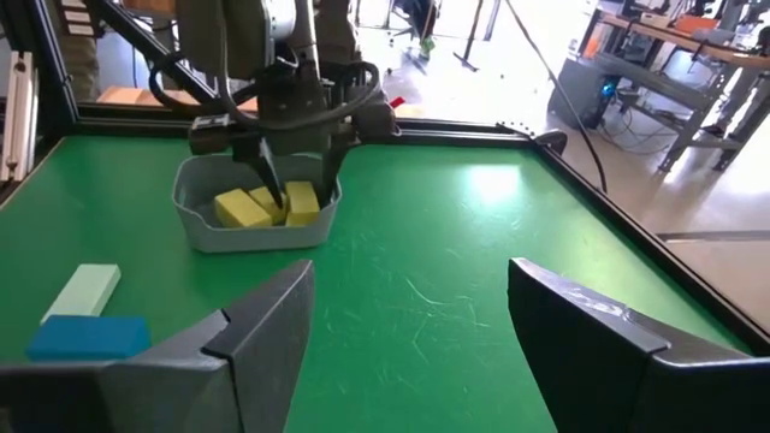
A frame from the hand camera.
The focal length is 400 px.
> Would a stick that only spans the distance from the camera to the yellow block at [238, 211] be long enough to touch the blue block at [73, 337] from the camera?
(A) no
(B) yes
B
> From the camera's point of view, which way should the gripper move to reach the blue block at [73, 337], right or left?
(A) right
(B) left
B
> Drawing a vertical divider line midway between the yellow block at [238, 211] and the blue block at [73, 337], which side of it is the yellow block at [238, 211] on, left or right?
(A) left
(B) right
B
> Would shoving the yellow block at [238, 211] leftward bring it closer to the middle of the picture?
(A) no
(B) yes
A
> If you faced the camera, which of your ears, left or right, would be farther from the grey bin at [209, 175]?
(A) left
(B) right
A
> If the camera may only move in a straight line, which of the yellow block at [238, 211] or the blue block at [73, 337] is the shorter trip to bump?
(A) the yellow block
(B) the blue block
B
